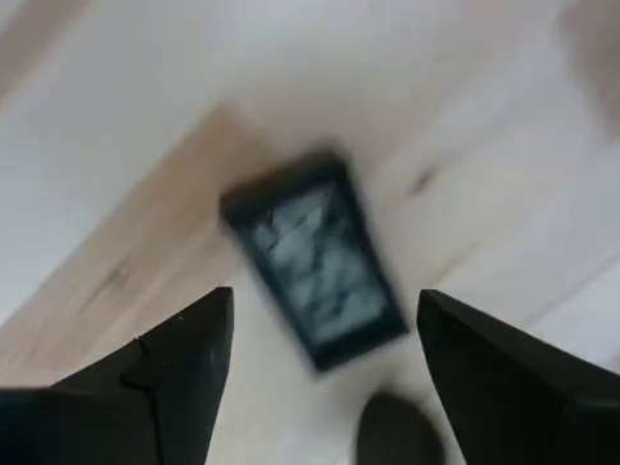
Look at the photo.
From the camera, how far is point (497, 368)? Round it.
7 centimetres, roughly.
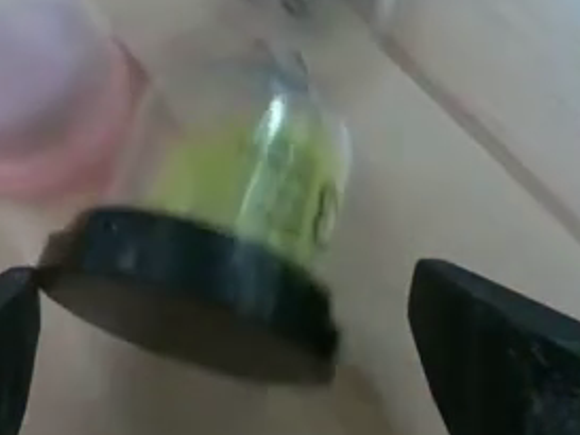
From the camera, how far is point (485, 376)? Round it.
9 centimetres, roughly.
